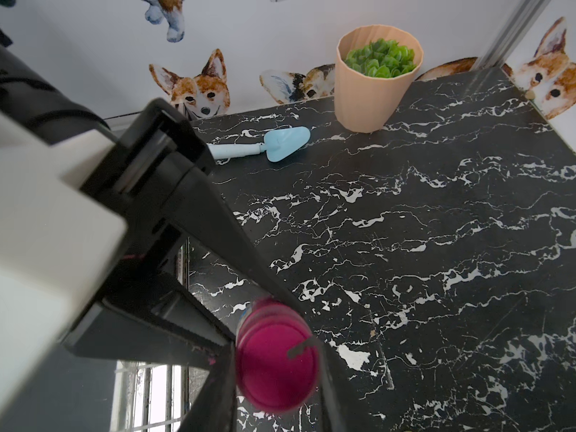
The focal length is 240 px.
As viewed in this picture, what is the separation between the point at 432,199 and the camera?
0.409m

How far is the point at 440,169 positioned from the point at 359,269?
0.753 feet

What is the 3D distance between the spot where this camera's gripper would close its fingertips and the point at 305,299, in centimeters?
26.5

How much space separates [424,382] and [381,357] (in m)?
0.055

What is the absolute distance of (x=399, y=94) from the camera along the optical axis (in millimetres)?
400

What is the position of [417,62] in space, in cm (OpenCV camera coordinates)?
(20.3, -22.6, 39.1)

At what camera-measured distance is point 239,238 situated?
99mm

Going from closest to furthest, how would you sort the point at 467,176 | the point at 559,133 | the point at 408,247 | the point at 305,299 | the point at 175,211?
the point at 175,211
the point at 305,299
the point at 408,247
the point at 467,176
the point at 559,133

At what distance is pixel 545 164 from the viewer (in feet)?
1.421

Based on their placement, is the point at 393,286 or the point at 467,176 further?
the point at 467,176

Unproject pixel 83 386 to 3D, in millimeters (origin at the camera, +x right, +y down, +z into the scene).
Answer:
(-272, 211, 310)

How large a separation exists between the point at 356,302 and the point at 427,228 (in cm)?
16.1

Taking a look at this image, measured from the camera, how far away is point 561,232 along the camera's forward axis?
381 millimetres

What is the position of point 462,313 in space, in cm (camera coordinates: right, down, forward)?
(23.8, 12.4, 33.7)

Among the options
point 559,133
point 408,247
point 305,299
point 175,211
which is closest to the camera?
point 175,211

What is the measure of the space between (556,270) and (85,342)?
1.746 ft

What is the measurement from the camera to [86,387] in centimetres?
30.9

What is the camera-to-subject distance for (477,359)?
0.314 meters

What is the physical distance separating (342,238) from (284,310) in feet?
0.978

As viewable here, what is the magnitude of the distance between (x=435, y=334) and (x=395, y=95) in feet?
1.102

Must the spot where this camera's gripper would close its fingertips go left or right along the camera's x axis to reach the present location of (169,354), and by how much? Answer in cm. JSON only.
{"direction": "left", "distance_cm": 4.5}

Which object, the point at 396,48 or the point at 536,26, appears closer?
the point at 396,48

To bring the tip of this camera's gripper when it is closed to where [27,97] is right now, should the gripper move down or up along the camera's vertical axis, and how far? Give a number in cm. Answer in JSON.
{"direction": "up", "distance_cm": 9.7}

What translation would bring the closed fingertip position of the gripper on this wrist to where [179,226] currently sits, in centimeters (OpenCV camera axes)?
(-3.9, -4.8, -0.4)

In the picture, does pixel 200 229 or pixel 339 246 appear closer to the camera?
pixel 200 229

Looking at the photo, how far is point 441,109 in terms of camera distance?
0.490 meters

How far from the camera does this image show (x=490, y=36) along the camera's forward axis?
53.0 cm
